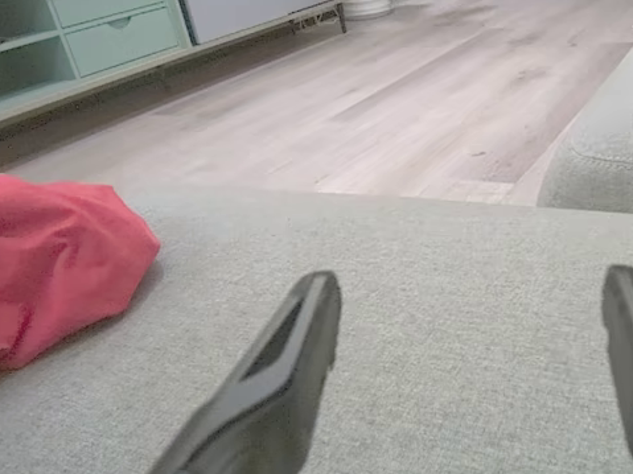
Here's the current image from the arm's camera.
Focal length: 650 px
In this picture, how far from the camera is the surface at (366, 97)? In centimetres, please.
About 208.0 cm
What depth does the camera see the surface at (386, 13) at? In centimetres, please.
About 344.4 cm
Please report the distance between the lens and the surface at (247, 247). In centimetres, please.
About 42.7 cm
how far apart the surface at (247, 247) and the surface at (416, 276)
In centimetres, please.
About 12.7 cm
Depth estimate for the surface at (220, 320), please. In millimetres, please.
About 349 mm
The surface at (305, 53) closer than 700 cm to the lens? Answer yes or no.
Yes
